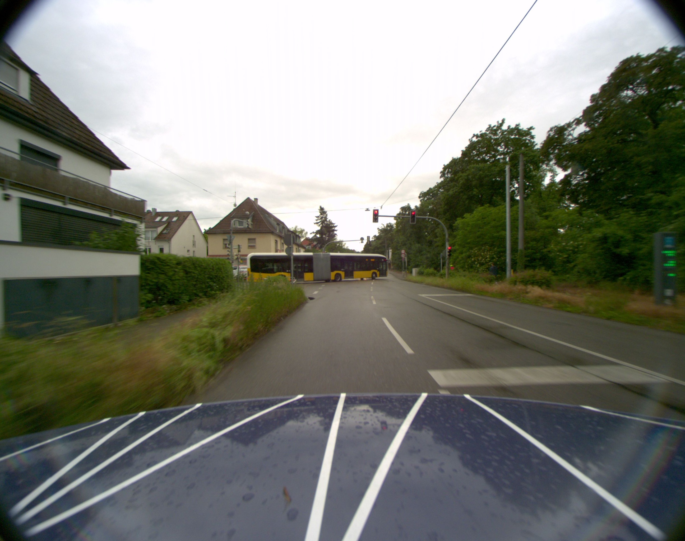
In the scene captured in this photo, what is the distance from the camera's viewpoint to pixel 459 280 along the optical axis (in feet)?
51.4

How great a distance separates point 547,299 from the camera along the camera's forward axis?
358 inches

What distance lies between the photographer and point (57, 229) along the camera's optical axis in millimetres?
8744

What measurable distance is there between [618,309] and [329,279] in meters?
22.2

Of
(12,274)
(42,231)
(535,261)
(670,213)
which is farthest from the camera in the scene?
(535,261)

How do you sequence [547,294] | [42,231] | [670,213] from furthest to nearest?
[670,213] → [547,294] → [42,231]

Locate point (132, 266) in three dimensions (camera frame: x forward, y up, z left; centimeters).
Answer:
(667, 18, 587)

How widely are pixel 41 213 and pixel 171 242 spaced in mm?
34028

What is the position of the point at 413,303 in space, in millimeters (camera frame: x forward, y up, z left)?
(10754, -1349, -3122)

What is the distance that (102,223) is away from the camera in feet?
34.0

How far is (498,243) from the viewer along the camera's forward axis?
26.6 m

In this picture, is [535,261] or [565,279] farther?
[535,261]

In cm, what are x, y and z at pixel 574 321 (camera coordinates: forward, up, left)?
(730, -147, -700)

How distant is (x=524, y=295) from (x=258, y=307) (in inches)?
439

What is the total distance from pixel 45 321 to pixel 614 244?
20.4 metres

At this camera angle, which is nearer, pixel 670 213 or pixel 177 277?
pixel 177 277

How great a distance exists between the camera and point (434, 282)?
64.9ft

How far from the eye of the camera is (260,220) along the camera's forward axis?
38506 mm

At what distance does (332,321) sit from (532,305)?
322 inches

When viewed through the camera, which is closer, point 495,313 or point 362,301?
point 495,313

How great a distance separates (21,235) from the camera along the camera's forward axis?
25.4ft

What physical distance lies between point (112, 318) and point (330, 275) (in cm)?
2149

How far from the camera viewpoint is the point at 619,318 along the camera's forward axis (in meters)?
6.70
